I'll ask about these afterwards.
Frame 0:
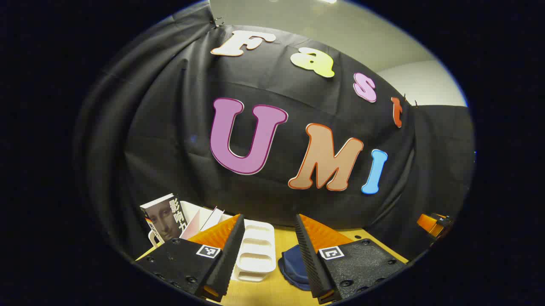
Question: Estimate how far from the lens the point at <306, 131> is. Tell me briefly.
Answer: I'd estimate 46.6 centimeters.

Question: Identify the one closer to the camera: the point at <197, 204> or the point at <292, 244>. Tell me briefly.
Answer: The point at <292, 244>, I think.

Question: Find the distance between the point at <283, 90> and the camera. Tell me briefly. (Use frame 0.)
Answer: 47.4 centimeters, roughly.

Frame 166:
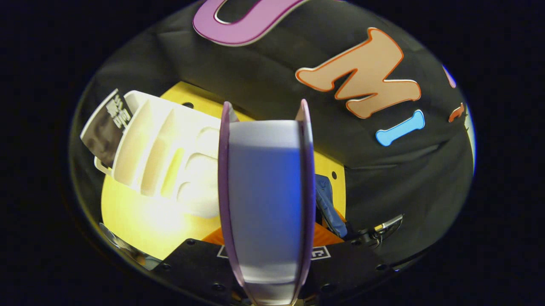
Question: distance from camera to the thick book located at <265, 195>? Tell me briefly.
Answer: The camera is 6.4 centimeters from the thick book located at <265, 195>.

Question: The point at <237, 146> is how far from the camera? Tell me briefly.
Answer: Somewhere near 6.9 centimeters.

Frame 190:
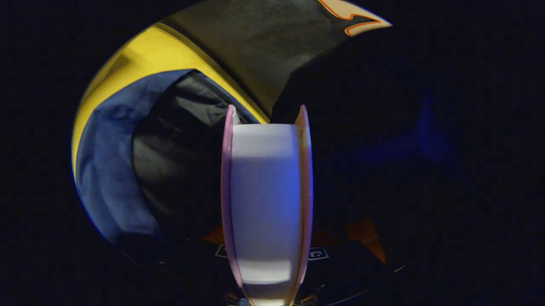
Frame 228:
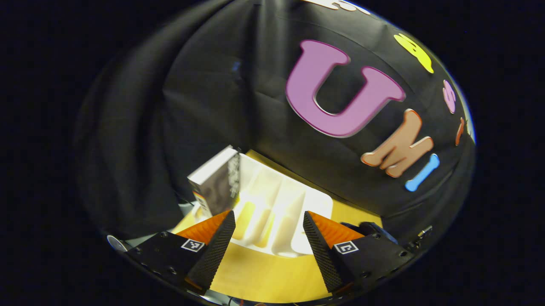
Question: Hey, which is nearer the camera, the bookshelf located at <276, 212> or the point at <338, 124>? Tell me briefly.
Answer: It's the point at <338, 124>.

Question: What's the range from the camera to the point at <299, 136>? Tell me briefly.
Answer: 47.7 centimeters.

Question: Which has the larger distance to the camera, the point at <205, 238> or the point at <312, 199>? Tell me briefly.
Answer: The more distant is the point at <312, 199>.

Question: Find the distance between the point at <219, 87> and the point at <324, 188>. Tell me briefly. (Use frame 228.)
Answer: Around 65.7 centimeters.

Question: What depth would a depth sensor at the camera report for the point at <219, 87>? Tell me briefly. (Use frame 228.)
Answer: I'd say 36.5 centimeters.

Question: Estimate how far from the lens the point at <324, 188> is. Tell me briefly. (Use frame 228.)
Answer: Looks like 61.8 centimeters.

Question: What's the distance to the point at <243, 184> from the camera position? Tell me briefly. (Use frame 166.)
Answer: I'd say 6.5 centimeters.

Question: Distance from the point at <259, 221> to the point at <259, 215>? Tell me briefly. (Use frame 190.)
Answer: About 0.4 centimeters apart.

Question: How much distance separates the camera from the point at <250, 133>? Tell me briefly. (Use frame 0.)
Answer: Roughly 49.5 centimeters from the viewpoint.

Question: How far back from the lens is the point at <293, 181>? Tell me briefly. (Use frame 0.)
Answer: 51.1 centimeters from the camera.

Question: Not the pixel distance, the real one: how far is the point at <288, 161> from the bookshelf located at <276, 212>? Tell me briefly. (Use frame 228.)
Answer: Roughly 25.2 centimeters in a straight line.

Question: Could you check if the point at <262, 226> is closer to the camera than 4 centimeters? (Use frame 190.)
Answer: No

